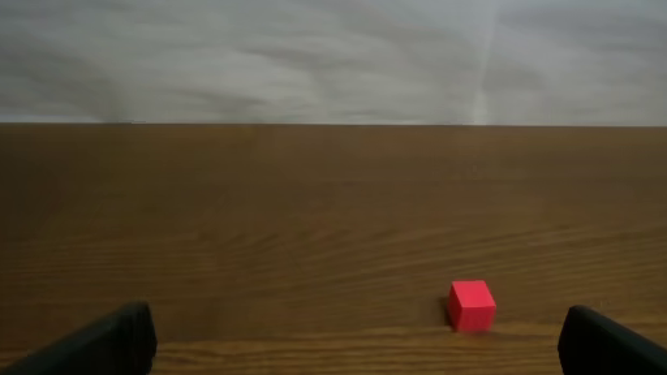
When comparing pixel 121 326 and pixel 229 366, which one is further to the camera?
pixel 229 366

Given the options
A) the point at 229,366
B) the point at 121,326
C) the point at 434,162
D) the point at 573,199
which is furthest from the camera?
the point at 434,162

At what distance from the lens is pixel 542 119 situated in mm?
665

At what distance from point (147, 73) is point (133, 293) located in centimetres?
35.9

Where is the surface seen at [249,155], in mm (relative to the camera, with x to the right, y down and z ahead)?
(-108, -42, 553)

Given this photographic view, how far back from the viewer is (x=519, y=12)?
573 mm

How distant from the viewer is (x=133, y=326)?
0.095 meters

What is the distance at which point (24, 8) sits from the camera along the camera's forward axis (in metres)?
0.535

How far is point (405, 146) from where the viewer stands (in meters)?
0.584

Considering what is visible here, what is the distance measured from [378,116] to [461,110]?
13.2 cm

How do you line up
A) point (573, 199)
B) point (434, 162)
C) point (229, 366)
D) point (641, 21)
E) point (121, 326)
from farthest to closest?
point (641, 21) → point (434, 162) → point (573, 199) → point (229, 366) → point (121, 326)

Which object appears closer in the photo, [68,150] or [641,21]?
[68,150]

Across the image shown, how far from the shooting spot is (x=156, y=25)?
0.556 metres

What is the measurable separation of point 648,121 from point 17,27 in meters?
0.946

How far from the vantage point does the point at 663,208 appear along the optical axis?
46.0cm

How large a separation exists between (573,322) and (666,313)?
33.4 cm

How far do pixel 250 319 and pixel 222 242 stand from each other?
0.328ft

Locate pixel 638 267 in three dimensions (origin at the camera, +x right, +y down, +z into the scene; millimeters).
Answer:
(281, 74, 376)

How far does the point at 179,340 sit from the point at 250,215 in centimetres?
15.5

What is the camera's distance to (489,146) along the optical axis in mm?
596

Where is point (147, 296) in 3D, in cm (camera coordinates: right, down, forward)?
(-14.6, 8.6, 34.2)

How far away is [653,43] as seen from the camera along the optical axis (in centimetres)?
60.7

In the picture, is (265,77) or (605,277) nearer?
(605,277)
